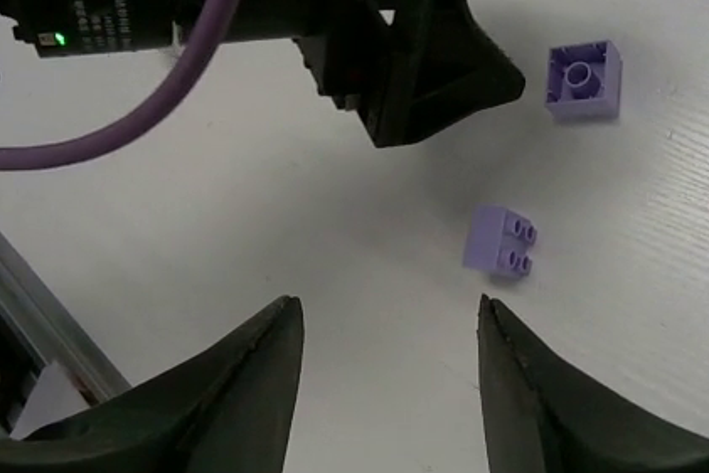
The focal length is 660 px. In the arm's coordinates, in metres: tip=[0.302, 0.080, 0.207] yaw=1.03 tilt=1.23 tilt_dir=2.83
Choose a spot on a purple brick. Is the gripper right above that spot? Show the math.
Purple brick: at (502, 238)
Going straight down, the gripper lands at: (621, 372)
Gap right in the image ≈ -0.044 m
Gap up in the image ≈ 0.064 m
Image right, in the arm's axes = (cos(yaw), sin(yaw)) = (cos(1.03), sin(1.03)) = (0.515, 0.857)
Image up, in the arm's axes = (-sin(yaw), cos(yaw)) = (-0.857, 0.515)
Move = gap right × image right + gap up × image up = -0.044 × (0.515, 0.857) + 0.064 × (-0.857, 0.515) = (-0.078, -0.005) m
Target = tip + move = (0.302, 0.080) + (-0.078, -0.005) = (0.224, 0.075) m
Distance to move = √((-0.078)² + (-0.005)²) = 0.078 m
Lined up (within 0.02 m)? 0.078 ≥ 0.02, so no
